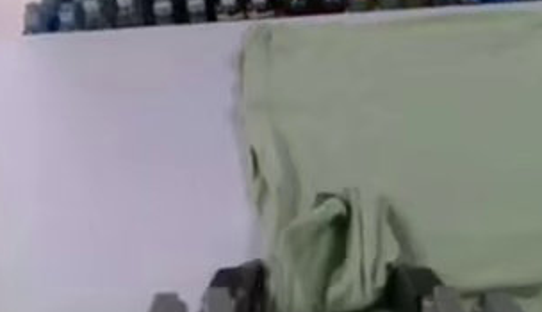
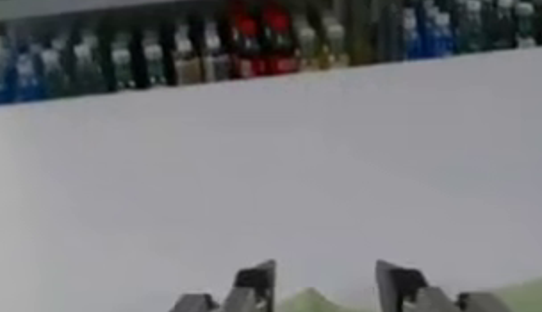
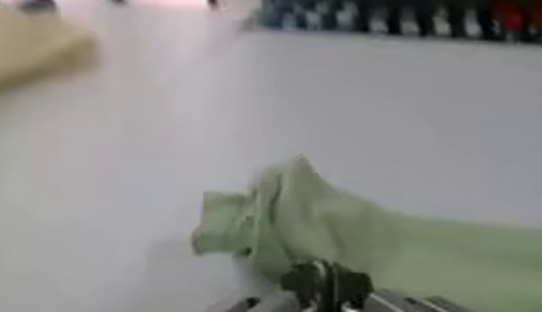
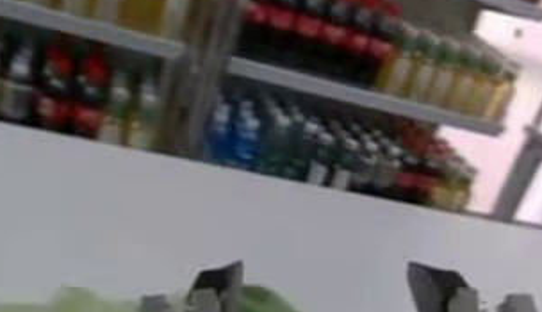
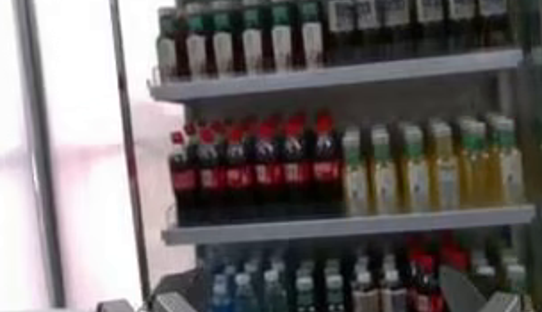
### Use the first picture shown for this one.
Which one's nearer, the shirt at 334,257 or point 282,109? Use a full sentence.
Of the shirt at 334,257 and point 282,109, nearest the camera position is the shirt at 334,257.

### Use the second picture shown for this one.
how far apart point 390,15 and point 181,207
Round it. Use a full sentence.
The straight-line distance between point 390,15 and point 181,207 is 98cm.

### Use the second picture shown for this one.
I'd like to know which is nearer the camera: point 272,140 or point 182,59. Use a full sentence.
Of point 272,140 and point 182,59, the lower depth value goes to point 272,140.

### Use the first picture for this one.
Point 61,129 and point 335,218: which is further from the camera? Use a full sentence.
Of the two, point 61,129 and point 335,218, the farther is point 61,129.

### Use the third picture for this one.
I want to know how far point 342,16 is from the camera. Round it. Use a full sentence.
Looking through the camera, point 342,16 is about 138cm away.

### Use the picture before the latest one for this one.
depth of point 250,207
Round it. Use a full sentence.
Measured from the camera, point 250,207 is 58cm away.

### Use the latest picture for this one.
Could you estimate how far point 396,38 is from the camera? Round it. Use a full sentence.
Point 396,38 has a depth from the camera of 141cm.

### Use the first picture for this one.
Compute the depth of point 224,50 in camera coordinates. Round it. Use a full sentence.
Along the camera's viewing axis, point 224,50 is 47cm out.

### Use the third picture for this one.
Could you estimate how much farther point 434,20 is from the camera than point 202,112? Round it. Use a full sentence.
From the viewpoint, point 434,20 is farther than point 202,112 by approximately 95cm.

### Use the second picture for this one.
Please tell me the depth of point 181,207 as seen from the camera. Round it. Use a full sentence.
Point 181,207 is at a depth of 40cm.

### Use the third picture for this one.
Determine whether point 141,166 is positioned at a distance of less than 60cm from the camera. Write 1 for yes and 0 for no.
1

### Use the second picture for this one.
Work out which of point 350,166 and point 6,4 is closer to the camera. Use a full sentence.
When point 350,166 and point 6,4 are compared by distance to the camera, the closer is point 350,166.

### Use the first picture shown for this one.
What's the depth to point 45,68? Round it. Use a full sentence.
Along the camera's viewing axis, point 45,68 is 46cm out.

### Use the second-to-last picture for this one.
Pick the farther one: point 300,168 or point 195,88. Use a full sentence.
Seen from the camera, of point 300,168 and point 195,88 the further one is point 300,168.

